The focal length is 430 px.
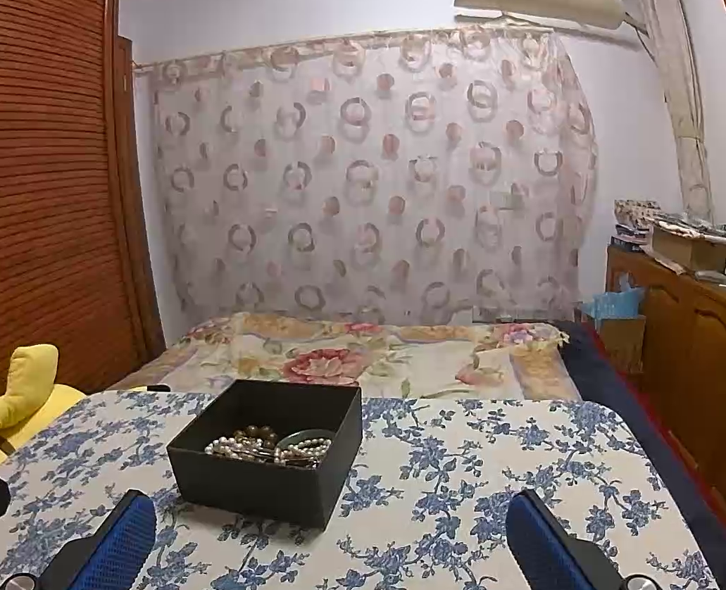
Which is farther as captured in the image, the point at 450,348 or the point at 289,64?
the point at 289,64

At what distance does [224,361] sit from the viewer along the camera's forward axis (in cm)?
127.4

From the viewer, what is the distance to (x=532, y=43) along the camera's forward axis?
6.102 feet

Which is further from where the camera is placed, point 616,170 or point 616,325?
point 616,170

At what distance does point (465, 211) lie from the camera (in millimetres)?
2122

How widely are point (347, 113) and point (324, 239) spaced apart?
673mm

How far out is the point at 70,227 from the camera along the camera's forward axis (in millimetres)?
1038

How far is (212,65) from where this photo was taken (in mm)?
2040

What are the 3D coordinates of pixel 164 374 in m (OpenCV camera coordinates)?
(-0.571, 0.214, 1.143)

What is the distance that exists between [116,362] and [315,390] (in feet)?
3.71

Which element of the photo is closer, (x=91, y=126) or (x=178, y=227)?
(x=91, y=126)

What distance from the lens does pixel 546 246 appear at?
2.08 metres

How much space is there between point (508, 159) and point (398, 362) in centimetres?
132.5

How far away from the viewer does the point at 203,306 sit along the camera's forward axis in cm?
236.7

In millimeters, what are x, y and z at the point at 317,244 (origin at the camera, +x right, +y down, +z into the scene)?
(-229, -263, 2235)

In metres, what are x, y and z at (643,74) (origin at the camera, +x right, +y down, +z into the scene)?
(1.538, -1.295, 1.804)

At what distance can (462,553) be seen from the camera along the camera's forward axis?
9.95 inches

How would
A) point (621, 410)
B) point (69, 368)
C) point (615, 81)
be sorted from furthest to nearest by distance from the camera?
point (615, 81) > point (69, 368) > point (621, 410)

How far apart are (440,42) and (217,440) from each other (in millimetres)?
2205

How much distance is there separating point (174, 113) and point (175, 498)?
2.34m

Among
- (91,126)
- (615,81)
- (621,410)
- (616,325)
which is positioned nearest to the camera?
(621,410)

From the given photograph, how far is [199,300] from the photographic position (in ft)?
7.74

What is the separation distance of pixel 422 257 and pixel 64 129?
170.0 centimetres
